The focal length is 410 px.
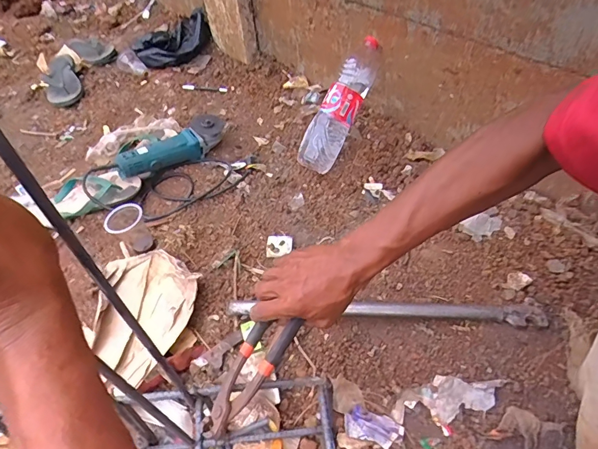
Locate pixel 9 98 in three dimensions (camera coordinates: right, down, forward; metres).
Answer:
(-0.915, -0.399, 1.284)

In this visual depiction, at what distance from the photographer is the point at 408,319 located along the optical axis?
664 mm

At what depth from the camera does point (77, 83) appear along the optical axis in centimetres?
128.4

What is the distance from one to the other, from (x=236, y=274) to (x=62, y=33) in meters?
1.425

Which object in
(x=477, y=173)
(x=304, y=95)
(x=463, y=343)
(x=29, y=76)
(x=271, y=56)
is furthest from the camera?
(x=29, y=76)

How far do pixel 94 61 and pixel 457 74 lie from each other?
46.94 inches

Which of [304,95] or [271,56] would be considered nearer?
[304,95]

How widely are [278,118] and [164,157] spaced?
12.59 inches

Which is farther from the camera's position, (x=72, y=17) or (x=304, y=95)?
(x=72, y=17)

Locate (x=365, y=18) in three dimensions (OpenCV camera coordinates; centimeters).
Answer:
(14.7, -45.9, 90.3)

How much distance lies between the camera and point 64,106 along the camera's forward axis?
49.25 inches

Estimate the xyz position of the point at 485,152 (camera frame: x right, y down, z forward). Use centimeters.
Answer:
(16.9, -6.5, 36.9)

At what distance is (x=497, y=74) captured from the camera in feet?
2.467

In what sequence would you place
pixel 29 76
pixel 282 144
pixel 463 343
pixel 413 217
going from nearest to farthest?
pixel 413 217, pixel 463 343, pixel 282 144, pixel 29 76

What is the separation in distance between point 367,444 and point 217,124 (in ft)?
2.450

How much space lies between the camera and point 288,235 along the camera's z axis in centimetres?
79.5

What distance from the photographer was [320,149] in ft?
2.994

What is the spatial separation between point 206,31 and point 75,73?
0.450 m

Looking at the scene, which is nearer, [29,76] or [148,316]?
[148,316]

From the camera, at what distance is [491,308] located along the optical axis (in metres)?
0.649

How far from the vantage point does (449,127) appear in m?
0.874

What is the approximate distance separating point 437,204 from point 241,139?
722 millimetres

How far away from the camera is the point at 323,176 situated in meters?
0.925
